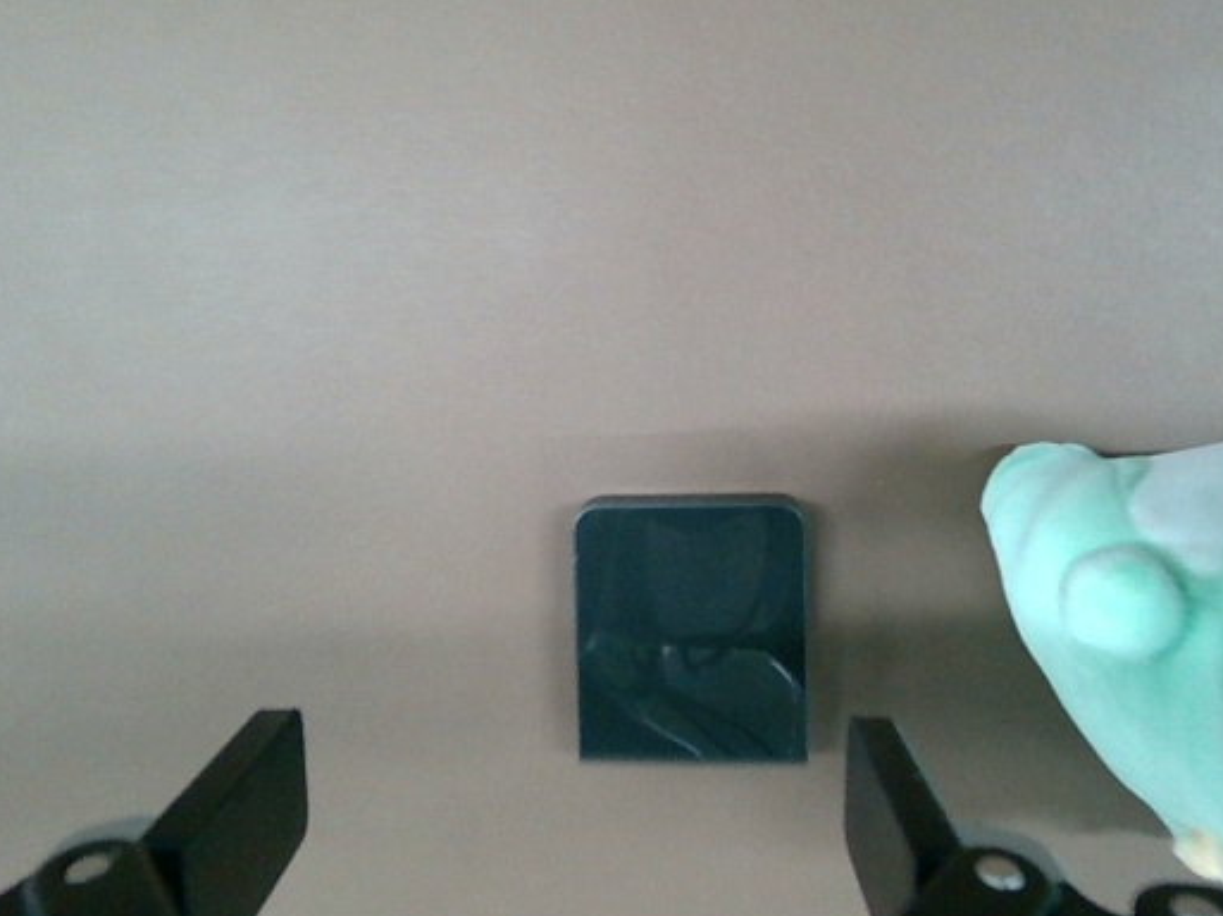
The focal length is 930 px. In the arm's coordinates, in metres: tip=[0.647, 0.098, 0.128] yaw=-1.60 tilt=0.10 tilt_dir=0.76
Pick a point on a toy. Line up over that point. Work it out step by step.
Toy: at (1202, 595)
Where the gripper would land: (633, 578)
Error right in the image ≈ 0.116 m
Error up in the image ≈ 0.020 m
Image right, in the arm's axes = (cos(yaw), sin(yaw)) = (cos(-1.60), sin(-1.60)) = (-0.029, -1.000)
Image up, in the arm's axes = (-sin(yaw), cos(yaw)) = (1.000, -0.029)
Move = error right * image right + error up * image up = 0.116 * (-0.029, -1.000) + 0.020 * (1.000, -0.029) = (0.017, -0.117) m
New position = tip + move = (0.647, 0.098) + (0.017, -0.117) = (0.664, -0.019) m
Distance to move = sqrt(0.017^2 + (-0.117)^2) = 0.118 m
Lined up before the move (within 0.02 m)? 0.118 >= 0.02, so no
